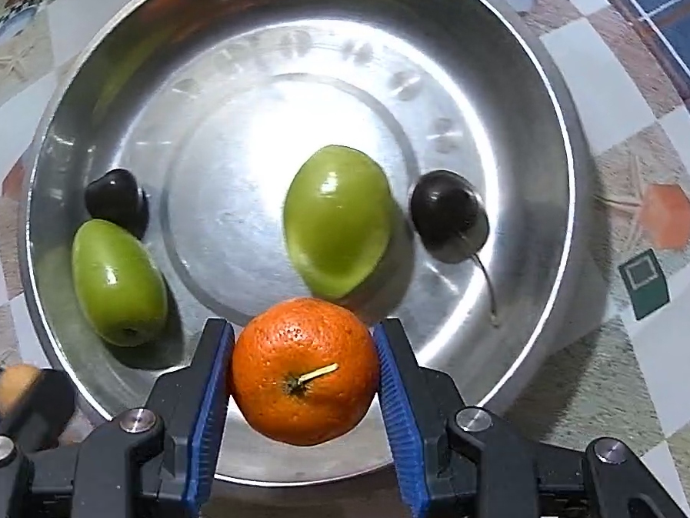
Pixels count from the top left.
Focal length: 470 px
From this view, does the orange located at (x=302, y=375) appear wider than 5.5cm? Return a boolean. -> false
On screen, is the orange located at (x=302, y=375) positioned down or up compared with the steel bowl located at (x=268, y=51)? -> down
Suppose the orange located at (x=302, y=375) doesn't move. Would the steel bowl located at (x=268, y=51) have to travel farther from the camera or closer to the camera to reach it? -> closer
